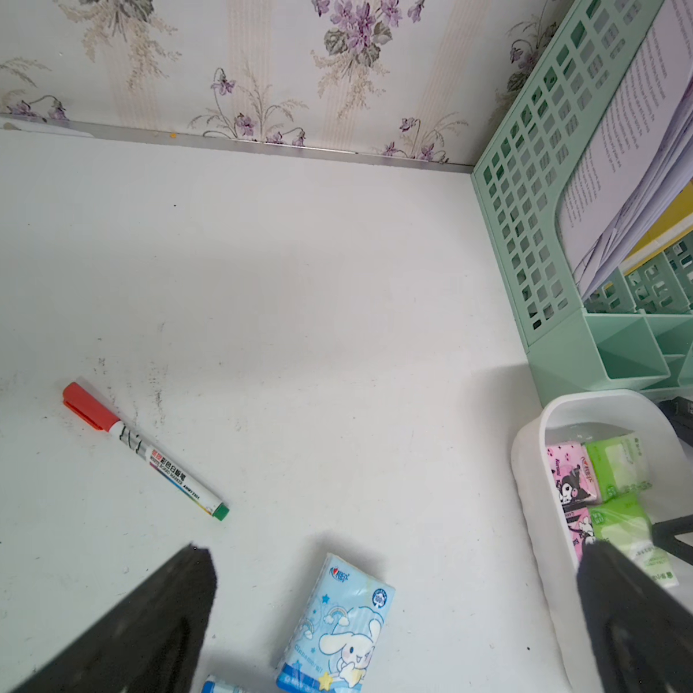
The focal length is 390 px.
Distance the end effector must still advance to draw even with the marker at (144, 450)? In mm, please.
Approx. 154 mm
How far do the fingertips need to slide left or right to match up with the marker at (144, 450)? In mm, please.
183 mm left
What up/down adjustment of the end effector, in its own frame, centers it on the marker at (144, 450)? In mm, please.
103 mm down
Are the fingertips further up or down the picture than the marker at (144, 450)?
Down
